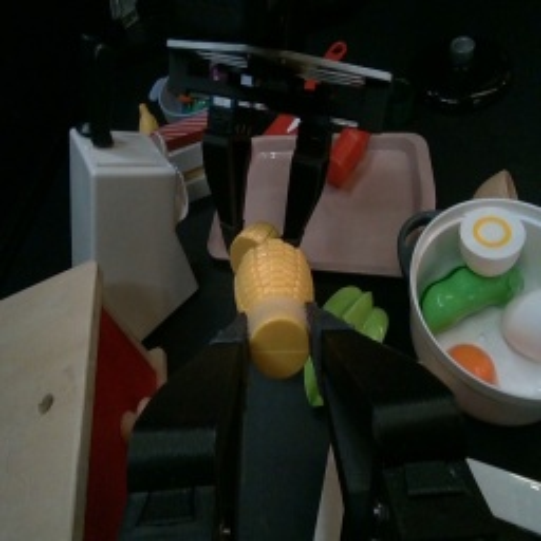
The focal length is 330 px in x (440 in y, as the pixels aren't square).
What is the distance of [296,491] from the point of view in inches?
8.12

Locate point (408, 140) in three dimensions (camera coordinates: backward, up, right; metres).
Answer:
(-0.320, 0.097, 0.133)

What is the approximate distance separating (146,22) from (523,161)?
22.73 inches

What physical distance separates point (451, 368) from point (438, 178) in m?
0.181

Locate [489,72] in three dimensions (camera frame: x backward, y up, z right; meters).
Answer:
(-0.343, 0.157, 0.228)

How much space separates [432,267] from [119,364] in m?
0.209

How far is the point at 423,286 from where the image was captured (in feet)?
0.749

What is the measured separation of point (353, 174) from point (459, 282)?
139 millimetres

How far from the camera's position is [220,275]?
0.976 feet

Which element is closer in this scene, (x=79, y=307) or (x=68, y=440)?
(x=68, y=440)

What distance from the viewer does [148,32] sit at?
546 millimetres

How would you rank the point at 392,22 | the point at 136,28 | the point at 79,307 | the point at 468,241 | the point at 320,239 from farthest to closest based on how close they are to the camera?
the point at 136,28 > the point at 392,22 > the point at 320,239 > the point at 468,241 > the point at 79,307

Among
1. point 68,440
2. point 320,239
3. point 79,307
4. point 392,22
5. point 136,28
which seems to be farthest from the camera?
point 136,28

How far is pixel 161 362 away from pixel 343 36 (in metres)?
0.398

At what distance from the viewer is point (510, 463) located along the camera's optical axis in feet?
0.634

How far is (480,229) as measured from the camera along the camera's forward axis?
0.688 ft

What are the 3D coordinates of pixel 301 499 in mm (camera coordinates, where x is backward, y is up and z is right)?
(-204, -105, 18)

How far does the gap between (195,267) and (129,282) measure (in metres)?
0.075

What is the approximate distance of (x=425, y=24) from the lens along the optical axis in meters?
0.427

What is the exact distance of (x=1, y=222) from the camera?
14.69 inches

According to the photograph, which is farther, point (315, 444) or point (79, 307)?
point (315, 444)

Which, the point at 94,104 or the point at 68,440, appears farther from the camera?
the point at 94,104

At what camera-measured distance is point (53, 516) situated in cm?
12.0
